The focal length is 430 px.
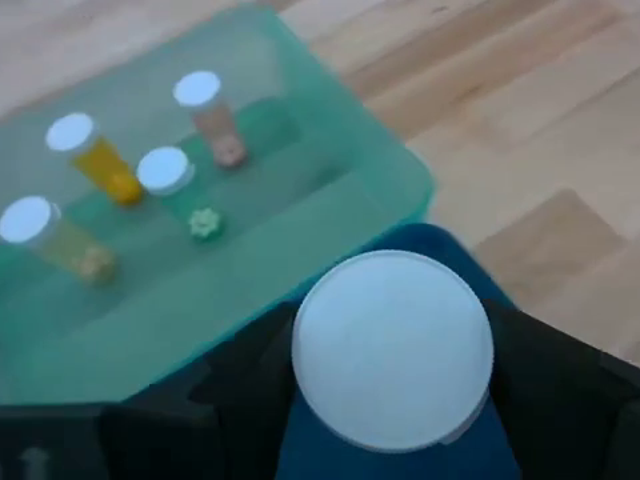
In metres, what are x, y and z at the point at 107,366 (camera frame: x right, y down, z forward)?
(-0.121, 0.072, 0.252)

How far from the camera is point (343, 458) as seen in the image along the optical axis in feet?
0.68

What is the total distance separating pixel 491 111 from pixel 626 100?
93 mm

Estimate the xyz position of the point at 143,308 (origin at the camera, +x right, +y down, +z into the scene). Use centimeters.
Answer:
(-10.6, 4.1, 26.5)

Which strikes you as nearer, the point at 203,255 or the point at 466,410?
the point at 466,410

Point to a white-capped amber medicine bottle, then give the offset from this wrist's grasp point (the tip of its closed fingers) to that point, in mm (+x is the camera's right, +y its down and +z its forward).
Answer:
(392, 350), offset (0, 5, -10)

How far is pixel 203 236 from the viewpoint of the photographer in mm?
276

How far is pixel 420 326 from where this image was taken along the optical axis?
9.9cm

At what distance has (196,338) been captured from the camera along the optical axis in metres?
0.25

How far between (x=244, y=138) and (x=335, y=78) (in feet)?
0.28

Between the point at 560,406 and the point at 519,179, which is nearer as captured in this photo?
the point at 560,406

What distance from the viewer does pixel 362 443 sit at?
93mm

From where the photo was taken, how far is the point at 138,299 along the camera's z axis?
0.881 feet

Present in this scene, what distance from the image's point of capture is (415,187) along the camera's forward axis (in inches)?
10.97

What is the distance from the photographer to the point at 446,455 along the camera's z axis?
0.19 meters

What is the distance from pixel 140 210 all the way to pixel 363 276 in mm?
236

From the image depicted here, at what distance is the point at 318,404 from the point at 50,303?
9.63 inches

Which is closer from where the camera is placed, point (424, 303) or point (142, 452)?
point (142, 452)
